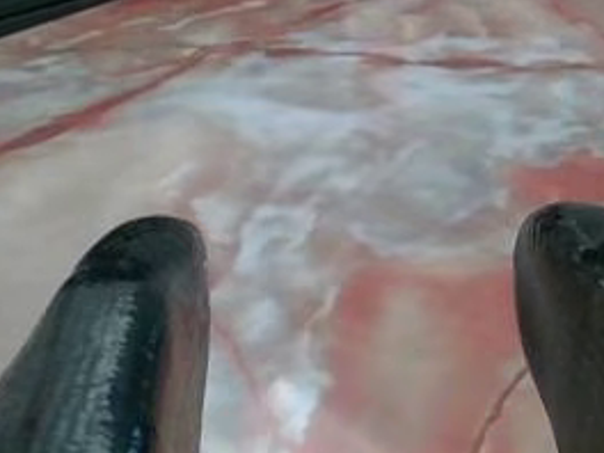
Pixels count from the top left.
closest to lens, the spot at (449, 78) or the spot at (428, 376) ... spot at (428, 376)
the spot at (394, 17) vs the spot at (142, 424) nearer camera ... spot at (142, 424)
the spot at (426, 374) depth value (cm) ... 25
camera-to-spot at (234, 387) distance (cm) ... 25
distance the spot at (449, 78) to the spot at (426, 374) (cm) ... 22
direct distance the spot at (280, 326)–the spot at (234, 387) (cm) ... 3
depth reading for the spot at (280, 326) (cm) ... 28
